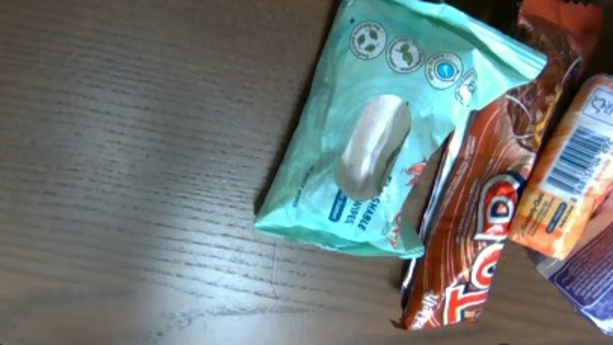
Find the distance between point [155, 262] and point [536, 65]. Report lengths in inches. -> 7.7 in
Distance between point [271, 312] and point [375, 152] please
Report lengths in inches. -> 5.0 in
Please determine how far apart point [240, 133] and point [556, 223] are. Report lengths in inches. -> 5.5 in
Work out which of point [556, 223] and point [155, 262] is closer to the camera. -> Point [556, 223]
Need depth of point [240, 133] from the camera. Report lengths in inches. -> 9.0 in
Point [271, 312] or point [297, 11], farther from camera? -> Point [271, 312]
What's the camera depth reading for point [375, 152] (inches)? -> 7.8 in
